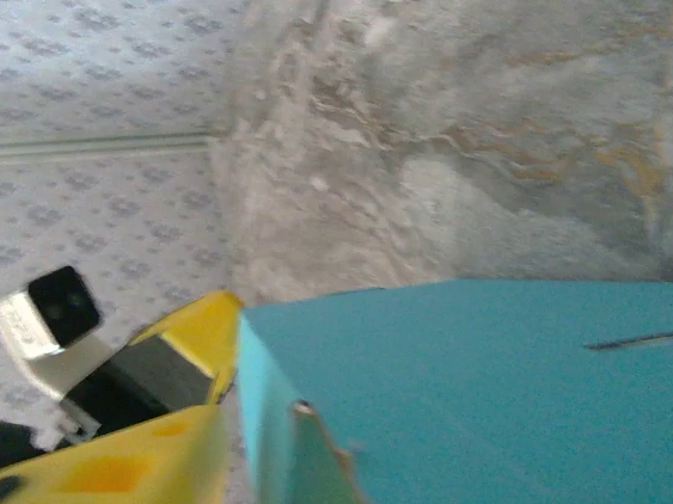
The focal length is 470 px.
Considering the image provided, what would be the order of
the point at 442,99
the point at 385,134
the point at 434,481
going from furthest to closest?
the point at 385,134 > the point at 442,99 > the point at 434,481

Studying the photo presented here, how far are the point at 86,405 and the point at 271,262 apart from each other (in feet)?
1.27

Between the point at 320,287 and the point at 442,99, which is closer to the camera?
the point at 442,99

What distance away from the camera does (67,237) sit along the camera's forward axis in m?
0.79

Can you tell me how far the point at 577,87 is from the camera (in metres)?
0.19

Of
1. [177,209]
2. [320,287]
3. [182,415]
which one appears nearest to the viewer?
[182,415]

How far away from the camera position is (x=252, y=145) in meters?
0.61

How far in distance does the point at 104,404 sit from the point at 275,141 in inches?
14.15

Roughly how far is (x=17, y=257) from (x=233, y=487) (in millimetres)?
535

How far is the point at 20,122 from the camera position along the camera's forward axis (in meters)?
0.74

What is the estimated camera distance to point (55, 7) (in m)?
0.53

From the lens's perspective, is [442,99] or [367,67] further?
[367,67]

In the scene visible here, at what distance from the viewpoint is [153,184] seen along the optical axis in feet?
2.85

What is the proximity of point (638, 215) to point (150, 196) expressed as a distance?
82.9 cm

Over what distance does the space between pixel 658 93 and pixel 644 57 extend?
0.047ft

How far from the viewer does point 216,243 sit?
2.905 ft

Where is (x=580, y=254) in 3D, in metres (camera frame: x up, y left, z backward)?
(-0.001, -0.106, -0.205)

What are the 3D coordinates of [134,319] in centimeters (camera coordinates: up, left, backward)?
(-11.7, 35.1, -79.9)

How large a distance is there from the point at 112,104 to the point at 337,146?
1.752 ft

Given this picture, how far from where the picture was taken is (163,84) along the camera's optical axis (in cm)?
72.8

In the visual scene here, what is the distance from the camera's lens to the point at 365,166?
1.175ft

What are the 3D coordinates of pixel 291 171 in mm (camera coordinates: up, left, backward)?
(86, 49, -497)
